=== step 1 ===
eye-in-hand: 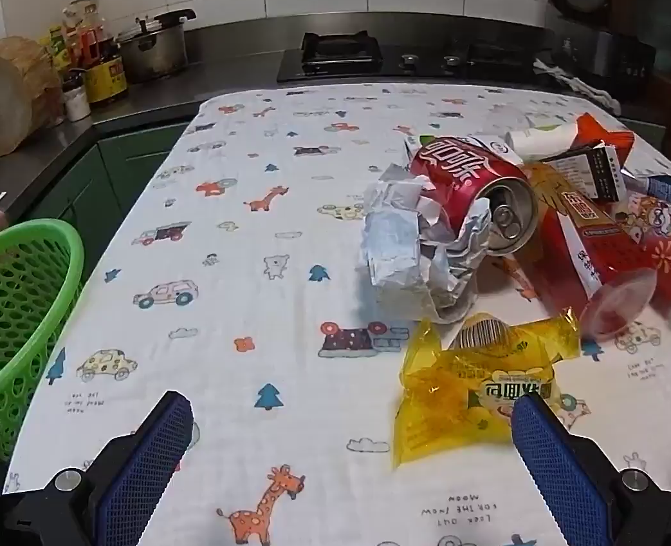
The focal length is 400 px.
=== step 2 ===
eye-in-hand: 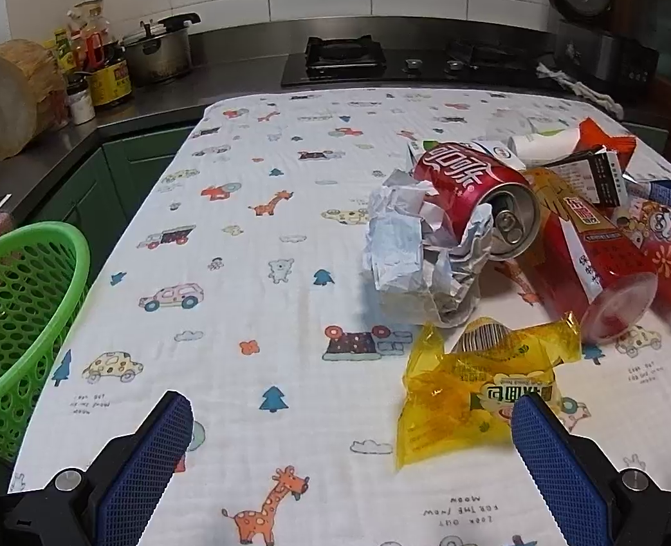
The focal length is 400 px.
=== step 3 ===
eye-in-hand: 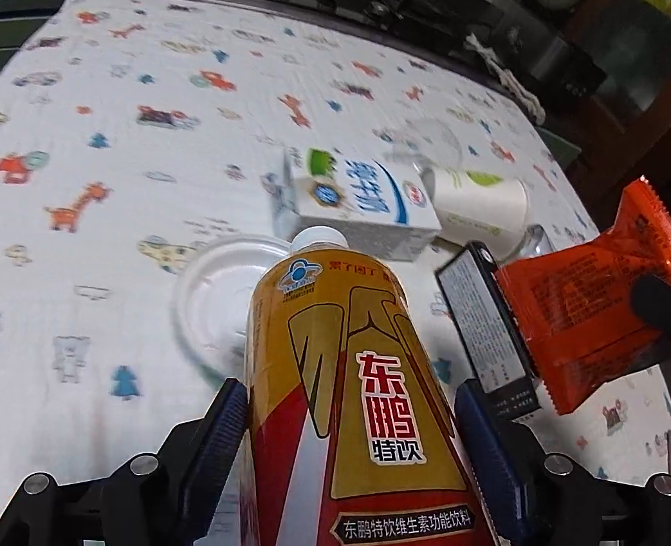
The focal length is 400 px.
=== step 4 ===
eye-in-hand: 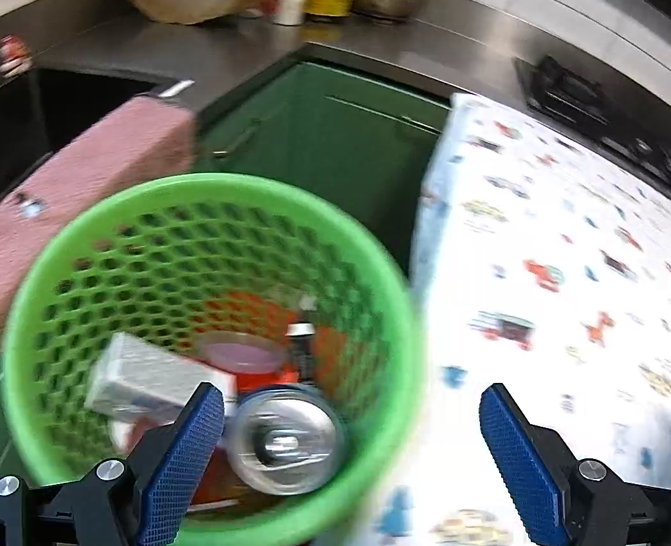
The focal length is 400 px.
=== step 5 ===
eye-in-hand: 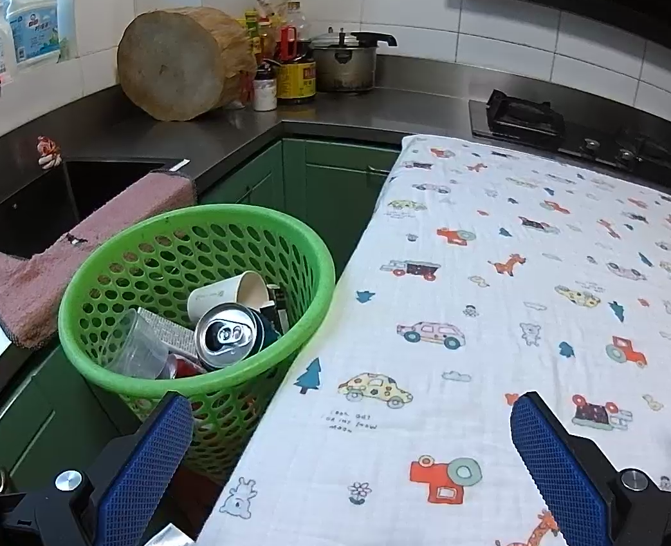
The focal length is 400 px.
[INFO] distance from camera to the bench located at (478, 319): 324 mm
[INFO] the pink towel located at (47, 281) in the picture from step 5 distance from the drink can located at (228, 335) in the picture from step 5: 271 mm
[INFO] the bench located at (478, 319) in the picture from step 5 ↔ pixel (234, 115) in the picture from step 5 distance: 834 mm
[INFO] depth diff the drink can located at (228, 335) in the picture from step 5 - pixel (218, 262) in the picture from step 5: -186 mm
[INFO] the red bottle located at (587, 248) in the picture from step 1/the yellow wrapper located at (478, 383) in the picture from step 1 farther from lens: the red bottle
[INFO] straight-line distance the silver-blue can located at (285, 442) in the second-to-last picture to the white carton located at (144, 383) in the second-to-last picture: 122 mm
